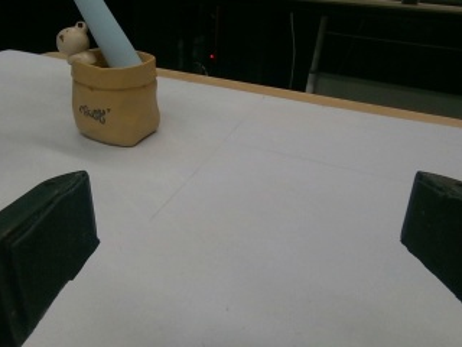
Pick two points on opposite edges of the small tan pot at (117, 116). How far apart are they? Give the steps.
Actual size: about 7.7 cm
Edge pixels: (72, 99), (154, 95)
Size in pixels = sqrt((154 - 72)^2 + (99 - 95)^2) = 82 px
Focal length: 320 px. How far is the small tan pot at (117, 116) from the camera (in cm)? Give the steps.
Depth = focal length * actual size / size in pixels = 320 * 7.7 / 82 = 30.0 cm
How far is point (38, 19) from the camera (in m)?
1.23
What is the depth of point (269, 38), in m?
1.62
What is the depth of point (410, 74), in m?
1.46
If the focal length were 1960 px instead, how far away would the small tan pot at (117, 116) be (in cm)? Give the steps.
Depth = focal length * actual size / size in pixels = 1960 * 7.7 / 82 = 184.0 cm
